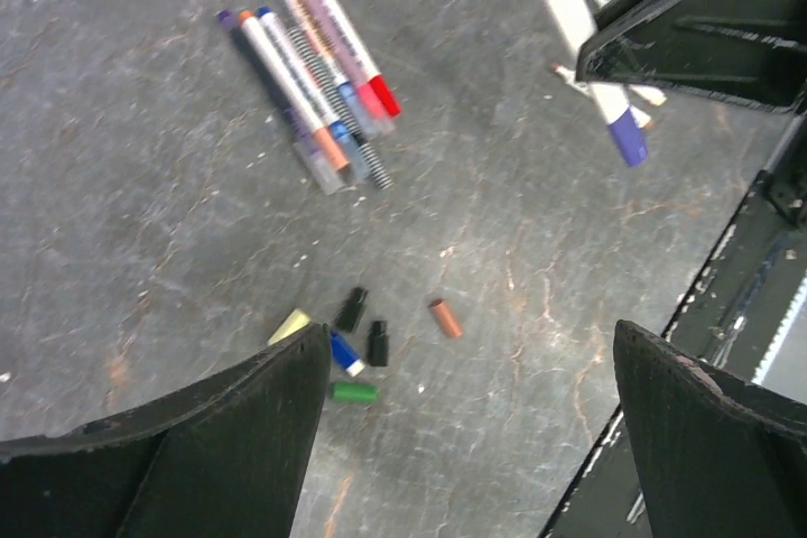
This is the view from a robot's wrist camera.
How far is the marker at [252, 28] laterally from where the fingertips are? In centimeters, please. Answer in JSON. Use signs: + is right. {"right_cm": -15.0}
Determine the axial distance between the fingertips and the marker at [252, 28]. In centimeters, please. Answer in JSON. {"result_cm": 25.9}
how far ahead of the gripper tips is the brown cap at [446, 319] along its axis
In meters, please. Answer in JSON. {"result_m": 0.128}
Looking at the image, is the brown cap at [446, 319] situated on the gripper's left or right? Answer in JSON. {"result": "left"}
